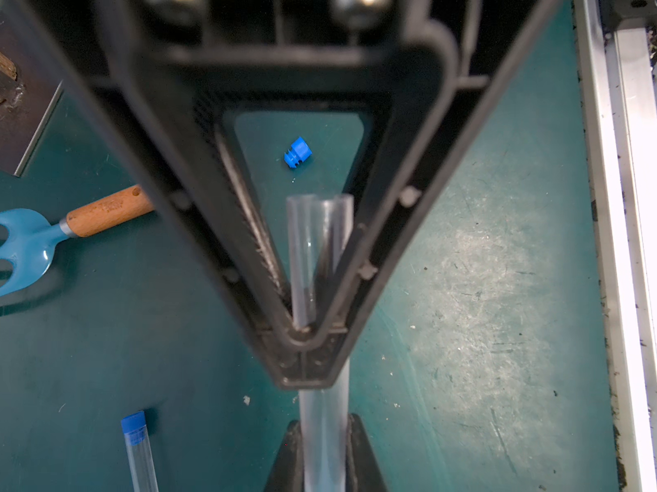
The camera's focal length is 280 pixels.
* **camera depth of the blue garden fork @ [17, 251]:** 21.7 centimetres
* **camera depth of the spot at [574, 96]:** 22.7 centimetres
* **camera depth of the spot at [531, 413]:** 18.9 centimetres
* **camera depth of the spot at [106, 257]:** 23.6 centimetres
